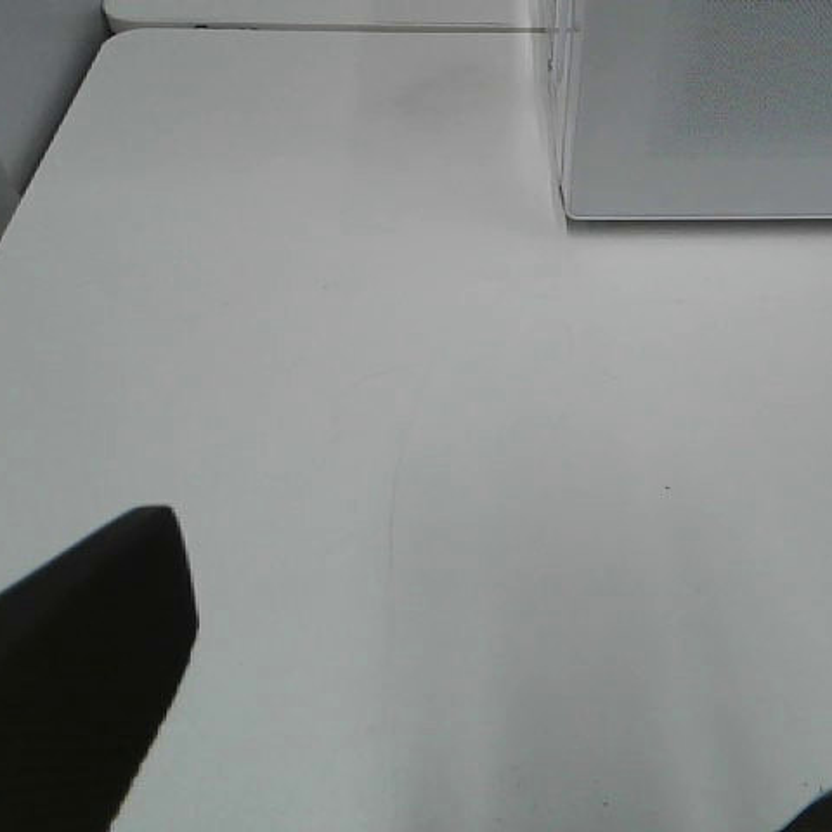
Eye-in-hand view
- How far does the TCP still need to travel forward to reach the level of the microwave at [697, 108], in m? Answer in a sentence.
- The forward distance from the fingertips along the gripper's axis to the microwave at [697, 108] is 0.396m.
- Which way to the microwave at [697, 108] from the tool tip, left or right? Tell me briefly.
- The microwave at [697, 108] lies to the gripper's right.
